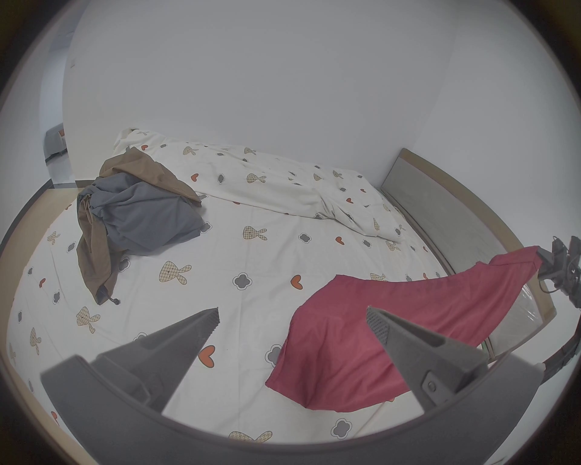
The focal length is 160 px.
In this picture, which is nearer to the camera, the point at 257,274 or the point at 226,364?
the point at 226,364

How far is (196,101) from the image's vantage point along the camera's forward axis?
66.2cm

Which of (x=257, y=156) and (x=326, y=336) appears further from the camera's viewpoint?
(x=257, y=156)

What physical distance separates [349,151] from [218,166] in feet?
2.93

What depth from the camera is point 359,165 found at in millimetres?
1115

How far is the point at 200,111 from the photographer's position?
2.316ft

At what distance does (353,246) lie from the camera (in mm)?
587

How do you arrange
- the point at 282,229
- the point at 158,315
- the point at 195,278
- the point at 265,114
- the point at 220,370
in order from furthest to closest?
the point at 265,114 > the point at 282,229 > the point at 195,278 > the point at 158,315 > the point at 220,370

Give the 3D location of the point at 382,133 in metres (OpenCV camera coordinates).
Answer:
(0.683, -0.741, 0.948)

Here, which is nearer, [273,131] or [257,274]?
[257,274]

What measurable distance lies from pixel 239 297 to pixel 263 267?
106mm

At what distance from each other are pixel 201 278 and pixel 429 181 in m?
1.31

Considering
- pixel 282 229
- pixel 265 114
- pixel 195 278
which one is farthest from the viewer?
pixel 265 114

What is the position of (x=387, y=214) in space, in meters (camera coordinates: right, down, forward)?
(0.512, -0.099, 0.747)

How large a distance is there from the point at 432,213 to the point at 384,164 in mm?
579

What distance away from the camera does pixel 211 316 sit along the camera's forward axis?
85 millimetres

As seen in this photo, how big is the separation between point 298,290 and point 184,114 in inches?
44.47

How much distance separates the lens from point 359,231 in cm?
65.6

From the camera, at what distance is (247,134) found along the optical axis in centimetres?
86.3

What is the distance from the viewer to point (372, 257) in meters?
0.57

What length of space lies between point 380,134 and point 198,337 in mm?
1388

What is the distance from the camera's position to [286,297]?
37.6cm

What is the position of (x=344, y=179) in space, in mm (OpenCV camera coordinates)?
(369, -370, 1009)
